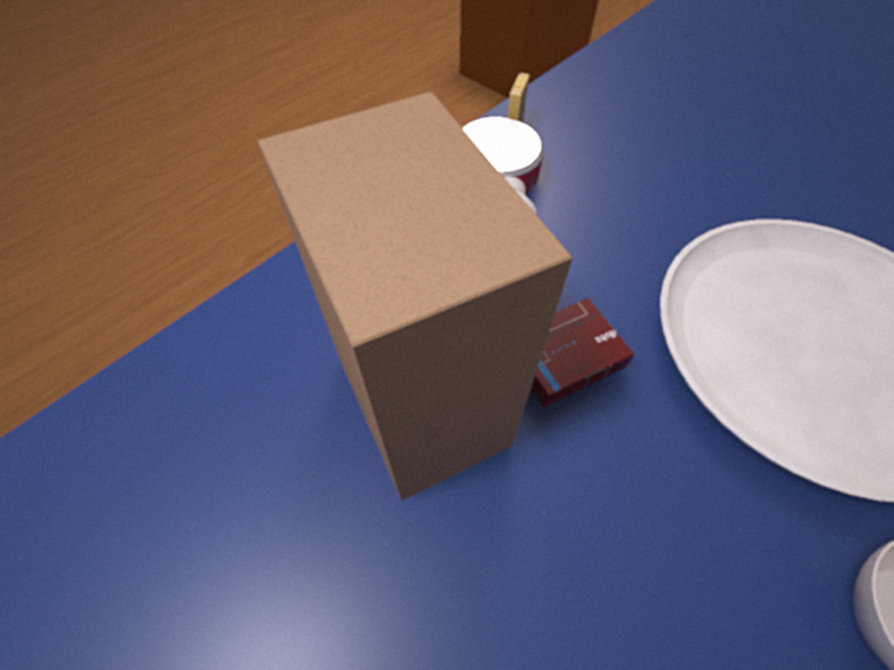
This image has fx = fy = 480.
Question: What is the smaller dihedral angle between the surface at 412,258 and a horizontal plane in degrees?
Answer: 0

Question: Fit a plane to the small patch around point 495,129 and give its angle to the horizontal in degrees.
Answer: 0

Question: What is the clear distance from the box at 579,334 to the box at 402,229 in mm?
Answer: 33

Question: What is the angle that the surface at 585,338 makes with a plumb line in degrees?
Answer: 90

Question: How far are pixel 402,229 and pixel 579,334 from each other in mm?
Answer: 209

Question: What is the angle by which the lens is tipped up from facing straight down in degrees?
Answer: 33

